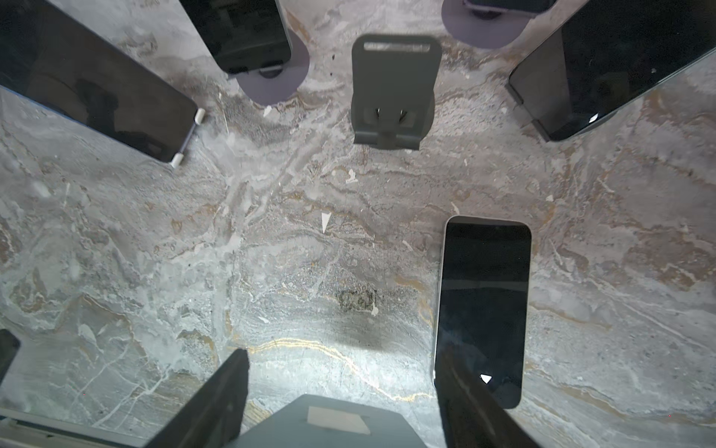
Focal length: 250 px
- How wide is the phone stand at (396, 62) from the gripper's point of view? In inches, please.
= 2.2
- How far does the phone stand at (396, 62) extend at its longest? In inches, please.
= 3.2
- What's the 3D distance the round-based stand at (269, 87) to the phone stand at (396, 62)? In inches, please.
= 6.7
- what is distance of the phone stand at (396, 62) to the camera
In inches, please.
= 6.2
